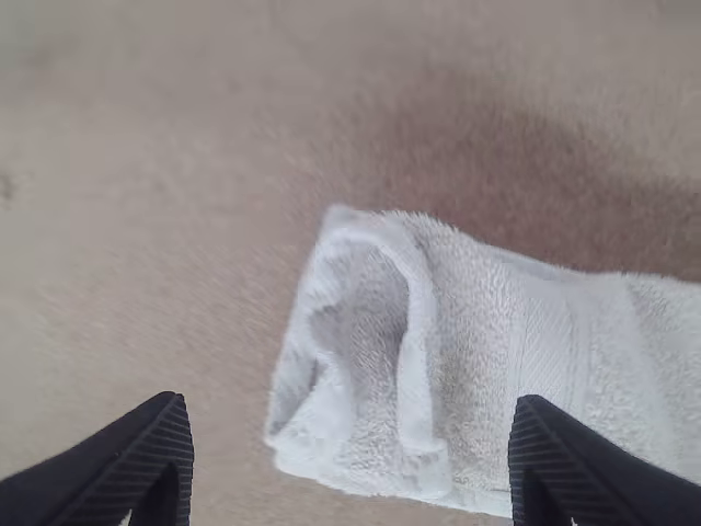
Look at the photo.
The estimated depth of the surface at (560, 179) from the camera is 22.3 centimetres.
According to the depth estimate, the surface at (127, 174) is 24.9 centimetres from the camera.
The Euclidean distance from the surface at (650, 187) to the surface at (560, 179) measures 4.0 centimetres.
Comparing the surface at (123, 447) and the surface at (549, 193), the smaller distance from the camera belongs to the surface at (123, 447).
